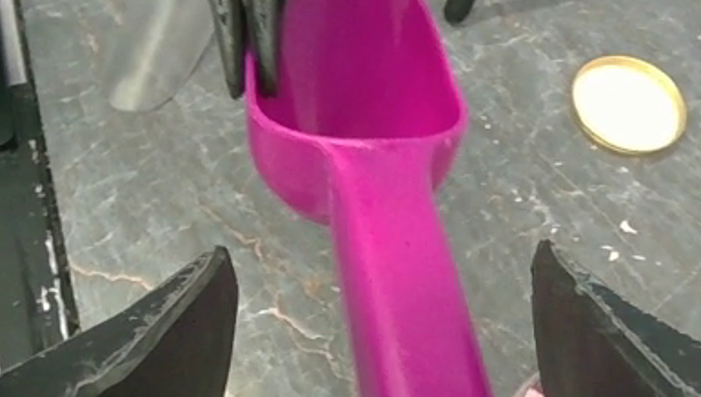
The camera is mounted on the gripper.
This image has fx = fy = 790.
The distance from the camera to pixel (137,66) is 55 centimeters.
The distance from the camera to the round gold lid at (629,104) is 57 centimeters.
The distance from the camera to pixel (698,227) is 53 centimeters.
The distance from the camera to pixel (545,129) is 56 centimeters.
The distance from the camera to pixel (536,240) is 51 centimeters.
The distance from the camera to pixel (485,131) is 55 centimeters.
